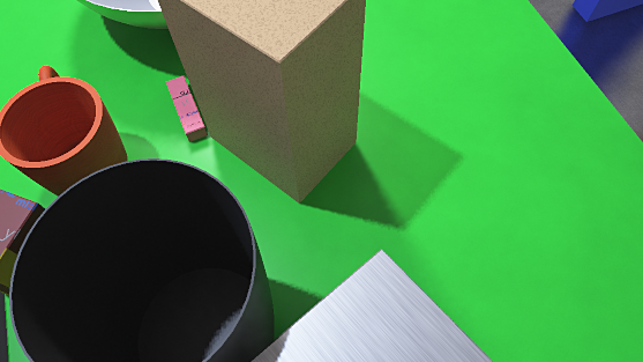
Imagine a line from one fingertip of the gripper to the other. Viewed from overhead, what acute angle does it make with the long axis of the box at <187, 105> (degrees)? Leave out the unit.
68
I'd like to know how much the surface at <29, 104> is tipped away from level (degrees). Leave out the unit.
87
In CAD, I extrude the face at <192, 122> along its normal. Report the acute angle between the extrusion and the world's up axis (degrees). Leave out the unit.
0
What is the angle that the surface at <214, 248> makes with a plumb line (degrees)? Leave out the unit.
5
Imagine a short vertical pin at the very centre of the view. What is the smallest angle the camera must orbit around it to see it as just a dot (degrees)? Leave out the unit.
28
